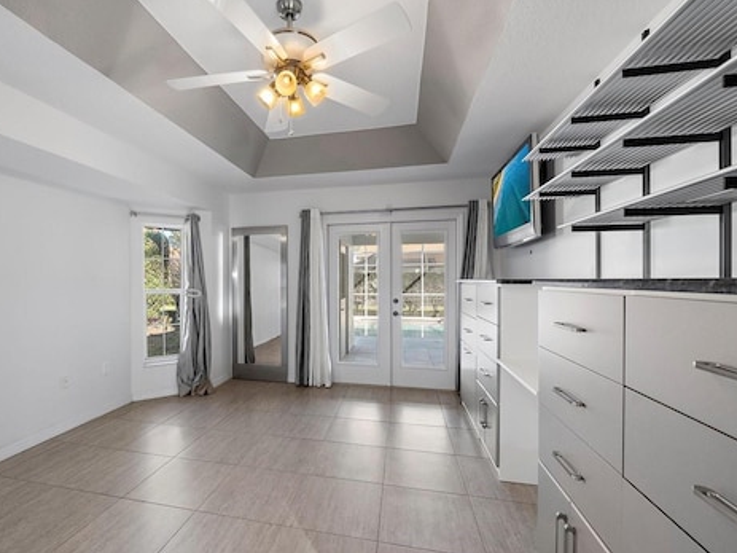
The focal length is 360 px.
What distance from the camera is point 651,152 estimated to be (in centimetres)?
160

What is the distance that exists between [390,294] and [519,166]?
2.11 m

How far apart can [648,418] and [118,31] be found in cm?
275

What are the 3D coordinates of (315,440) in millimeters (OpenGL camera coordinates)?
(-471, -1372, -2897)

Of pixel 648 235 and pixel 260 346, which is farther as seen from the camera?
pixel 260 346

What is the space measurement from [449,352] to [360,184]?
2301 millimetres

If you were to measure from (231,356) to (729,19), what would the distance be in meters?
4.84

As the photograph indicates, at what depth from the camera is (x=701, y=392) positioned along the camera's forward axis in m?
0.88

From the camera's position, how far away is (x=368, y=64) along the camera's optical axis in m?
2.51

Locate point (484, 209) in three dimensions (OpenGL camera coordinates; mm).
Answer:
(1208, 725, -4143)

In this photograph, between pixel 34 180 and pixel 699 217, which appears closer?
pixel 699 217

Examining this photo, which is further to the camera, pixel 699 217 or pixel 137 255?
pixel 137 255

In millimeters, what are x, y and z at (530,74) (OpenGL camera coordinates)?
(847, 1097, -2108)

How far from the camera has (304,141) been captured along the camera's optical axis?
12.0ft

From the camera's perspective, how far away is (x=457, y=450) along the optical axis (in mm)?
2882

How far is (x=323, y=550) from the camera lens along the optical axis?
173 cm

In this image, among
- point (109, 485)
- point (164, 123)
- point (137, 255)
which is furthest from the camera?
point (137, 255)

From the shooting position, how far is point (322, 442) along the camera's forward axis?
2.88 meters

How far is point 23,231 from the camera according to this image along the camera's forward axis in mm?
2508

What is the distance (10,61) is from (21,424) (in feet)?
8.63

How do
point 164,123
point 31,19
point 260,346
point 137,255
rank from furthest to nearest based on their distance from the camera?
point 260,346 → point 137,255 → point 164,123 → point 31,19

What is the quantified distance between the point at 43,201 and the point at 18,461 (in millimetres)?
2074

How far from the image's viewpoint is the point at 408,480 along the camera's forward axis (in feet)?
7.90
